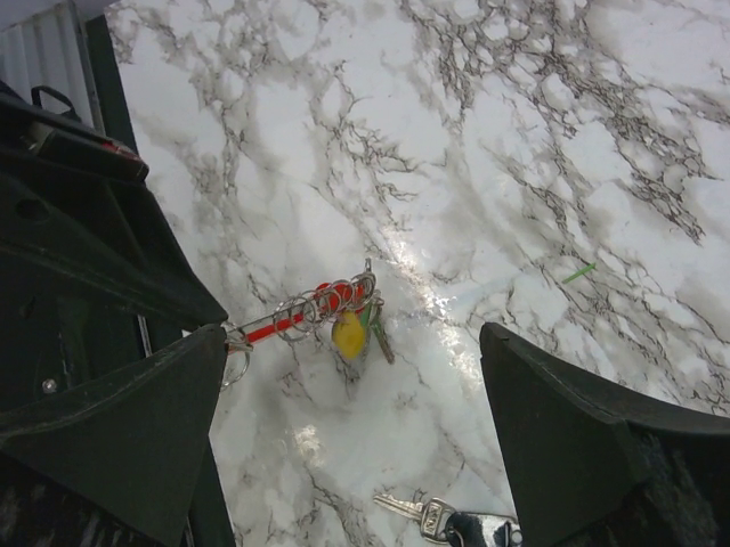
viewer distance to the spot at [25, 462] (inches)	2.5
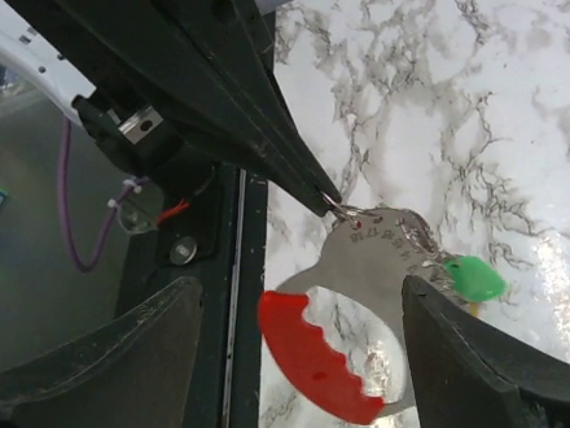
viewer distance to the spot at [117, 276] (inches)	20.9
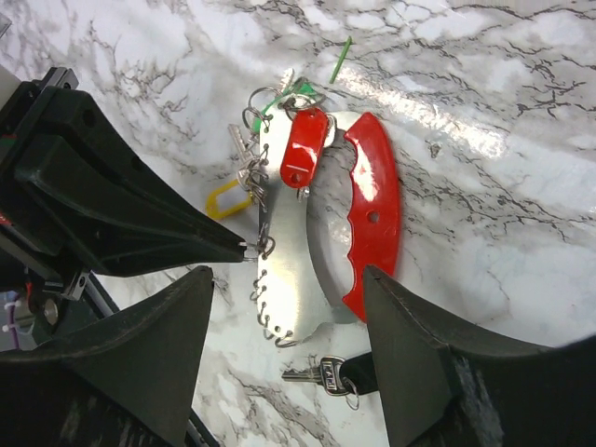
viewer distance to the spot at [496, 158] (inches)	6.9
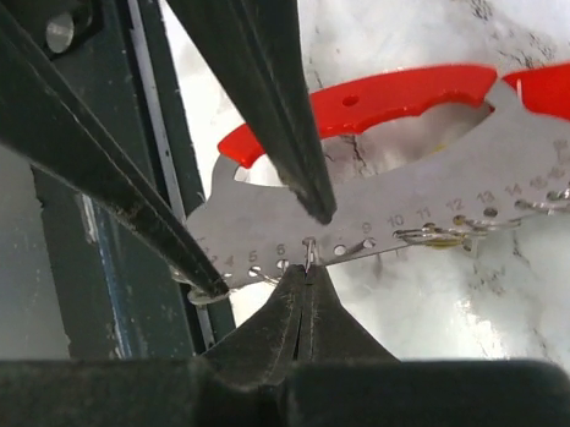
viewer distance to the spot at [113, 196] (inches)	3.5
